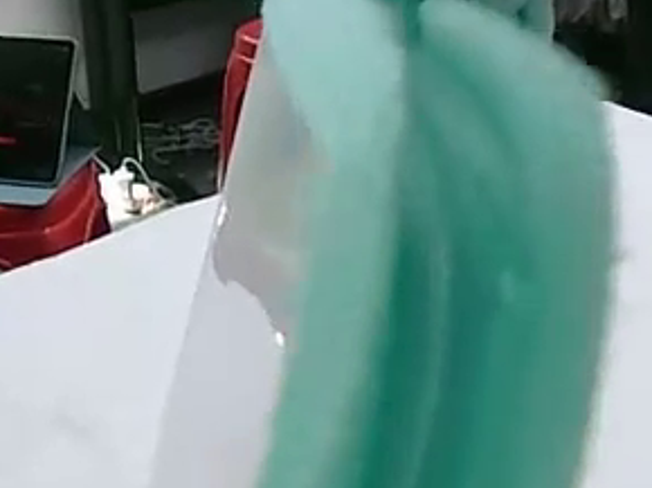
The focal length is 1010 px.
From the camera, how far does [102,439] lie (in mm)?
369

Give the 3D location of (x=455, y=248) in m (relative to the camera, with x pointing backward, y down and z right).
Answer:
(-0.082, 0.000, 0.010)

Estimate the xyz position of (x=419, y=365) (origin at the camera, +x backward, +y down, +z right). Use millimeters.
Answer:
(-82, 10, 8)

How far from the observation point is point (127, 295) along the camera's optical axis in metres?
0.460

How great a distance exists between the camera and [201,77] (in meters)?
2.763

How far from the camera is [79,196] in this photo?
4.538 ft

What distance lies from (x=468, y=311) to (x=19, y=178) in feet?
4.317

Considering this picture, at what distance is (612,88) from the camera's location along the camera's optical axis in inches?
75.12

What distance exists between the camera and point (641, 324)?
45.7 cm

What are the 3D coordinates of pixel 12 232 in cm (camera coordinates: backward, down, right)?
(-123.8, -1.5, -38.8)

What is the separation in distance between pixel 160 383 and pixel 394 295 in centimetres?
33.2

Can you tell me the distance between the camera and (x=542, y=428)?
80 mm

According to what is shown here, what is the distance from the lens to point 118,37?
2.457 meters

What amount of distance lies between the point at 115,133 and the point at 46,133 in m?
1.184

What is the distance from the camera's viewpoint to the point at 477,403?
0.267 feet

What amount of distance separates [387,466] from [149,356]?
1.131 feet

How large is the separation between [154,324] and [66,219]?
0.917 meters
